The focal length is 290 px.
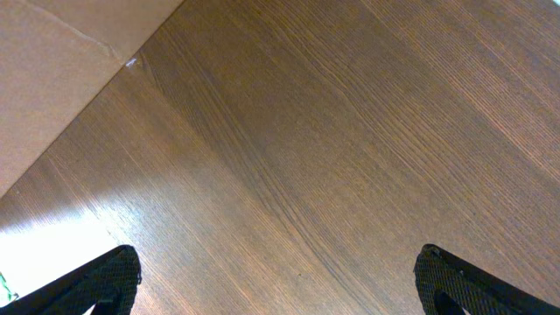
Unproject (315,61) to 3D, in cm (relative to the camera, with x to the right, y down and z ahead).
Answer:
(4.5, -12.7, 37.5)

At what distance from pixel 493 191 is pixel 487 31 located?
0.20 metres

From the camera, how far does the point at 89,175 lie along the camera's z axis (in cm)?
42.3

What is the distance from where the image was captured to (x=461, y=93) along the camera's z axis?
0.35 metres

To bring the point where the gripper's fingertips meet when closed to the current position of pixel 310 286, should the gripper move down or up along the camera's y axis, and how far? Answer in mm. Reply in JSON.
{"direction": "down", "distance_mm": 132}

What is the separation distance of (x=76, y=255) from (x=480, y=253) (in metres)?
0.55

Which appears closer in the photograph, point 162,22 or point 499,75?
point 499,75

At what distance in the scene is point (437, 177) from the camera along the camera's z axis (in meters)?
0.35

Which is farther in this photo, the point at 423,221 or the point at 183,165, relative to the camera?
the point at 183,165

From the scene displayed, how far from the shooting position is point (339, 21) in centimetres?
37.2

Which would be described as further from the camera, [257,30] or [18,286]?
[18,286]

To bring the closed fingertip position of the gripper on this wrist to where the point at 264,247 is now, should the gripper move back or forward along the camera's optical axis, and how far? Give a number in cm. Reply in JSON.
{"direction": "forward", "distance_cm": 28.2}

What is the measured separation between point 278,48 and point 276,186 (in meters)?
0.19

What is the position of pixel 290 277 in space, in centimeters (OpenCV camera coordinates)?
(1.2, 15.6, 37.0)

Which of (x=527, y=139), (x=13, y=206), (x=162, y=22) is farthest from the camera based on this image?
(x=13, y=206)

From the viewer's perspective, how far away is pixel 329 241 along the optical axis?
1.194 ft

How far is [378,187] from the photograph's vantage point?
35.7 cm

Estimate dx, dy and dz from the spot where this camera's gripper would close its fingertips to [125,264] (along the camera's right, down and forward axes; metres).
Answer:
(-0.047, -0.001, -0.008)

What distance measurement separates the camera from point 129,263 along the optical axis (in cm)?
8.9

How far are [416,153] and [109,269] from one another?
35.0 centimetres

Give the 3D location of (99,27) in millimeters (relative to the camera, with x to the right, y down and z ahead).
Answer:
(-226, -163, 350)

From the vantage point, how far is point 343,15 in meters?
0.37

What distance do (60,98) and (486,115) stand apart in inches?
21.78

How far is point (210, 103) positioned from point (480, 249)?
0.39m

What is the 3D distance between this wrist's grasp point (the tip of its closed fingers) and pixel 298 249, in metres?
0.29

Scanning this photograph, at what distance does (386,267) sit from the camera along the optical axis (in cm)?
35.2

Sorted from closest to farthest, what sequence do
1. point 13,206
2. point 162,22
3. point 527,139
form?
point 527,139, point 162,22, point 13,206
